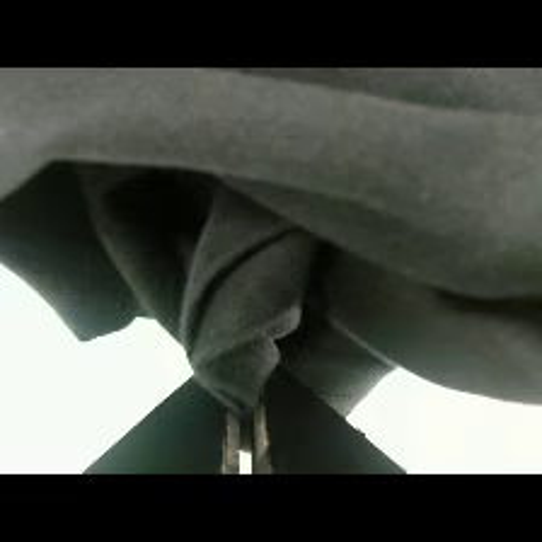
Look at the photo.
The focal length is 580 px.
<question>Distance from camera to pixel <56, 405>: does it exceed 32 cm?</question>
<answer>no</answer>
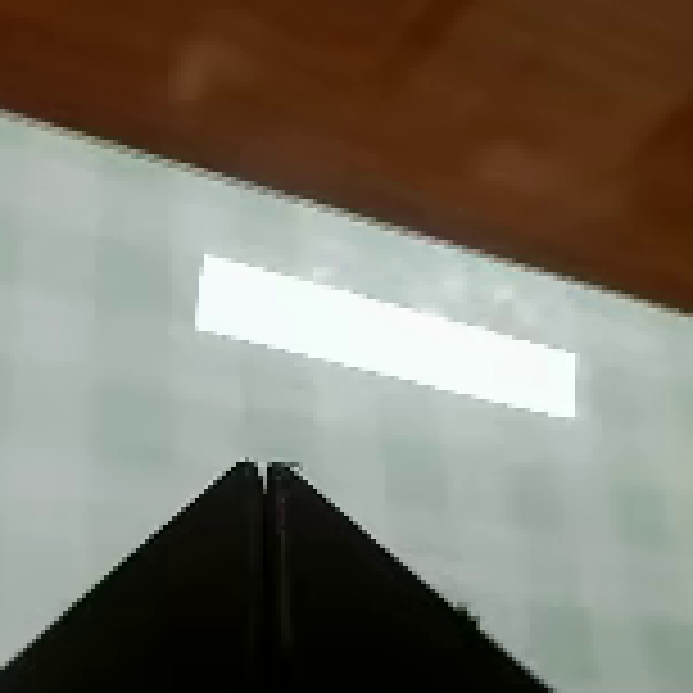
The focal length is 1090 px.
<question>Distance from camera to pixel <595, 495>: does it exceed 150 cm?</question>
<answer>no</answer>
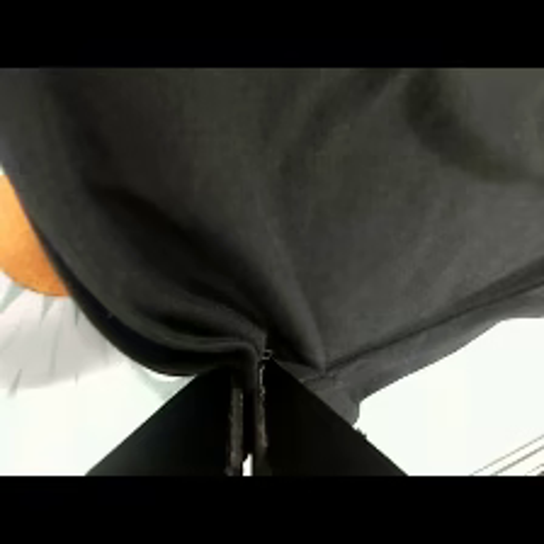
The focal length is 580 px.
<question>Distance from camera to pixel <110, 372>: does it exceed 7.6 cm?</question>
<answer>yes</answer>
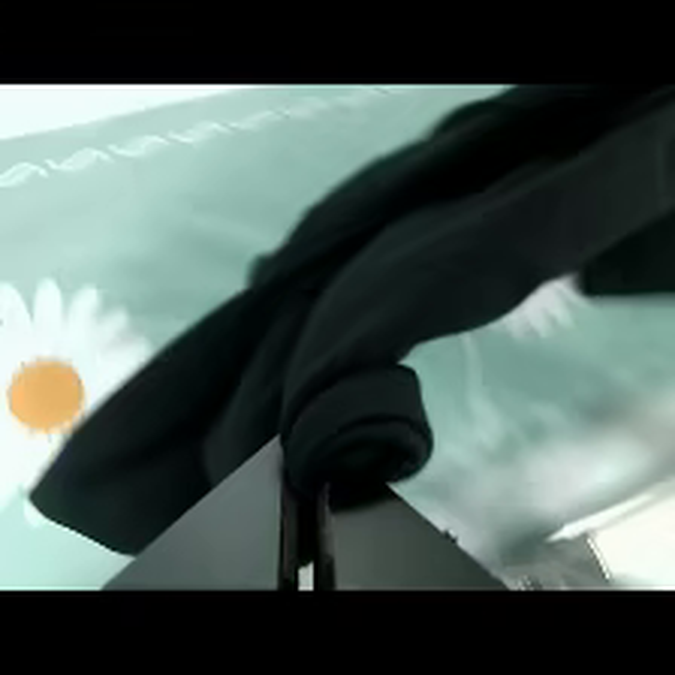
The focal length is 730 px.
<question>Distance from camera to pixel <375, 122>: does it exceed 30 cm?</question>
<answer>yes</answer>
